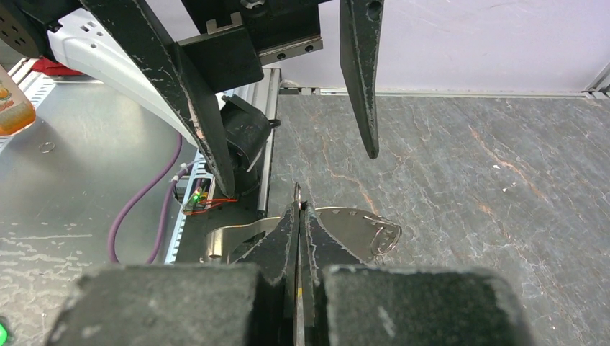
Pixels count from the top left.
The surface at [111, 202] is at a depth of 47.0 cm.
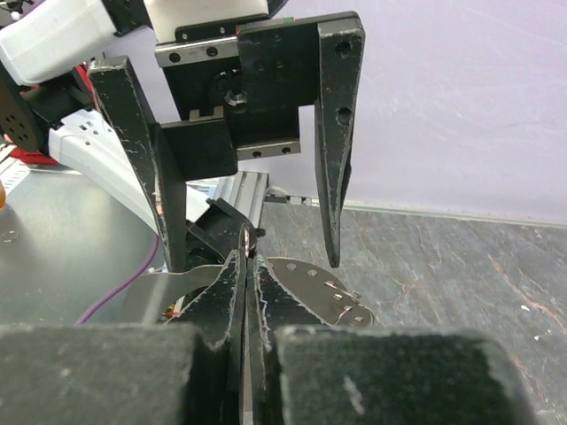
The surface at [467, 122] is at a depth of 66.7 cm.
